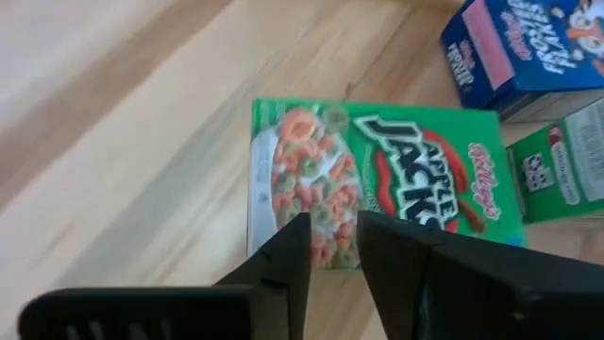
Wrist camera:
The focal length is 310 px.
**If I'm looking through this camera, how far away is the green cereal box at 377,179?**
13.5 centimeters.

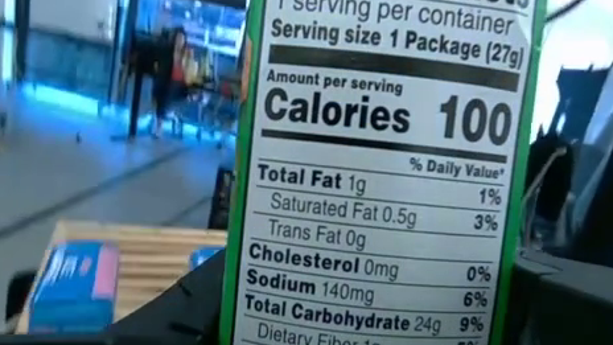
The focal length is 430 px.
**If I'm looking through this camera, how far away is the blue box at 77,288?**
22.3 centimeters.

